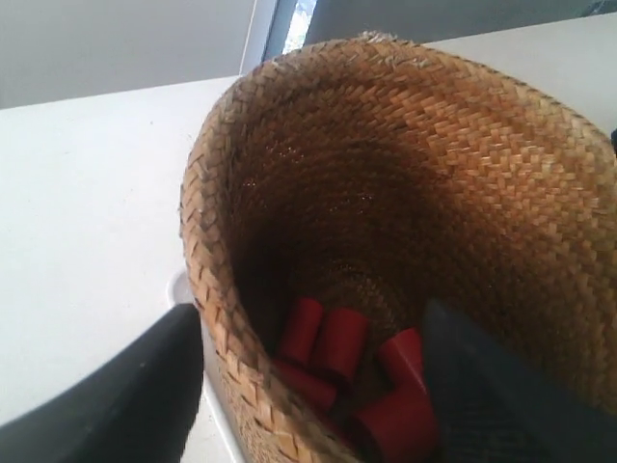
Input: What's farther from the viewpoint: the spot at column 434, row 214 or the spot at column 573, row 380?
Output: The spot at column 434, row 214.
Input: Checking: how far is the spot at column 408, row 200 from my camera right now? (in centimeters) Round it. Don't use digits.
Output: Thirty-seven centimetres.
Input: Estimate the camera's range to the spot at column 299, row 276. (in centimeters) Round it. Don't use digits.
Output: Forty centimetres.
